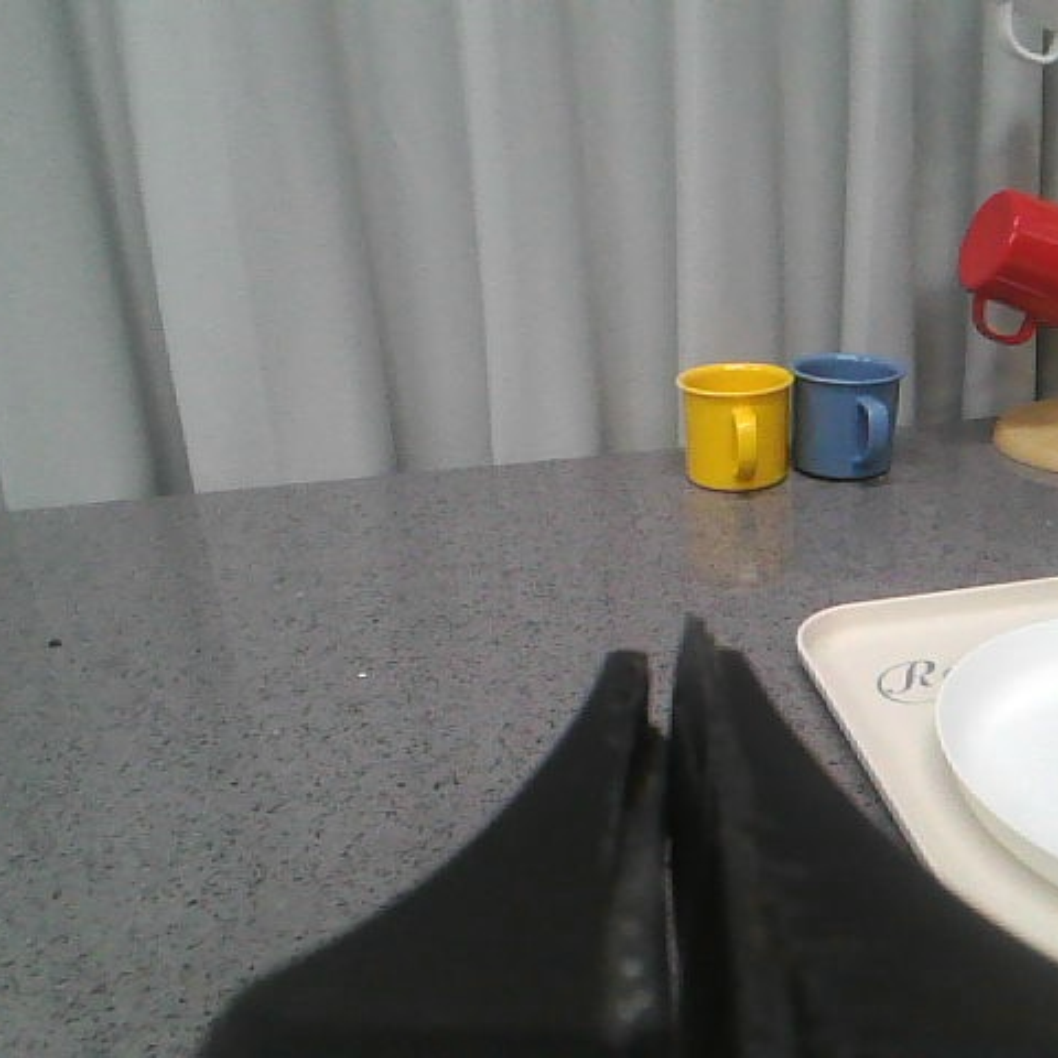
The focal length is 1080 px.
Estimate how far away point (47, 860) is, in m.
0.38
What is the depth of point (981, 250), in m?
0.69
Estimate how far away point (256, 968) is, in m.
0.34
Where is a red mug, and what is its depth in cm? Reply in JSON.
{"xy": [1039, 254], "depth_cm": 65.8}
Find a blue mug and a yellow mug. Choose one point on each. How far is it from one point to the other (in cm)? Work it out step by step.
Blue mug: at (847, 391), depth ≈ 67.7 cm
Yellow mug: at (735, 402), depth ≈ 66.4 cm
Difference in the image plane ≈ 7.2 cm
Depth difference = 67.7 - 66.4 = 1.3 cm
Distance = √(difference in the image plane² + depth difference²) = √(7.2² + 1.3²) = 7.3 cm
